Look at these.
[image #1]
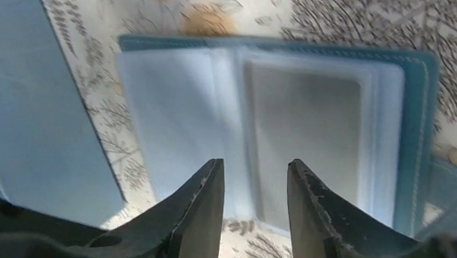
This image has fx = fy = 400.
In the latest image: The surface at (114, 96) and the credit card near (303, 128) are 14 cm apart.
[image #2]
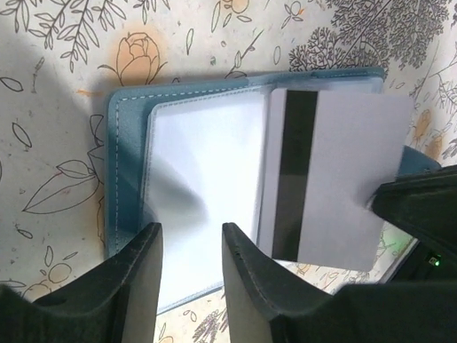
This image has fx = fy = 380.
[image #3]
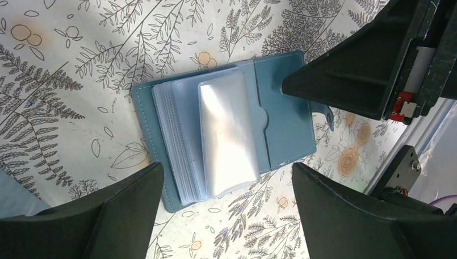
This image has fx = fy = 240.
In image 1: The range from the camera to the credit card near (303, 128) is 17 cm.
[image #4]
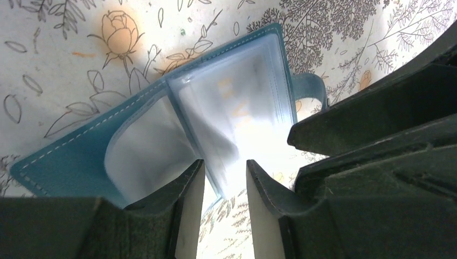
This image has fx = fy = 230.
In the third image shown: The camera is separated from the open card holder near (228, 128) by 19 cm.
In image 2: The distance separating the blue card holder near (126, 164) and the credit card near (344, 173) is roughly 9 cm.
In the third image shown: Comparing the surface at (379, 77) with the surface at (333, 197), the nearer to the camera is the surface at (333, 197).
